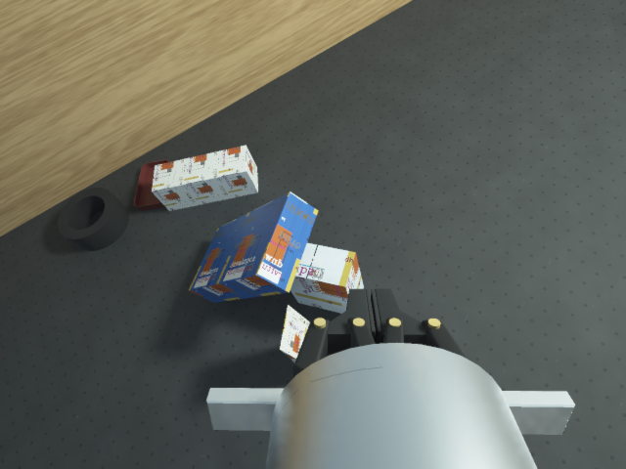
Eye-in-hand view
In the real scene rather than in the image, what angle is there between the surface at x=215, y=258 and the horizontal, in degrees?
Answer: 41°
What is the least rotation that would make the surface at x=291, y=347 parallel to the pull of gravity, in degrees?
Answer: 12°
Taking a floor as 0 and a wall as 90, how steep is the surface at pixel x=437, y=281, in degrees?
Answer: 0°
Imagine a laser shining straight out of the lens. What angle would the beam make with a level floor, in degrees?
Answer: 58°
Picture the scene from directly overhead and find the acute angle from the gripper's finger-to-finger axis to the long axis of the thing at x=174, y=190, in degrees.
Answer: 7°
